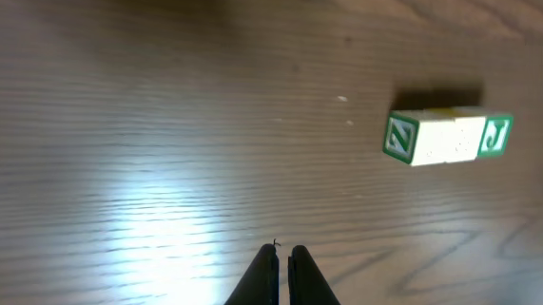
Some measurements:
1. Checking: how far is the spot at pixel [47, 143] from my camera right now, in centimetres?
It's roughly 14.7 cm from the lens.
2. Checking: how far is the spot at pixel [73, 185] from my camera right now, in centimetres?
It's roughly 15.7 cm from the lens.
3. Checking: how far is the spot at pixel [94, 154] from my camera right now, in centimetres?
It's roughly 15.6 cm from the lens.
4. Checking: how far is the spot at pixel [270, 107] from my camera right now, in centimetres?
It's roughly 18.0 cm from the lens.
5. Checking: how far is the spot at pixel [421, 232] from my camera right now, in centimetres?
It's roughly 26.5 cm from the lens.
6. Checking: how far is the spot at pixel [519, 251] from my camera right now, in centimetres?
It's roughly 34.0 cm from the lens.
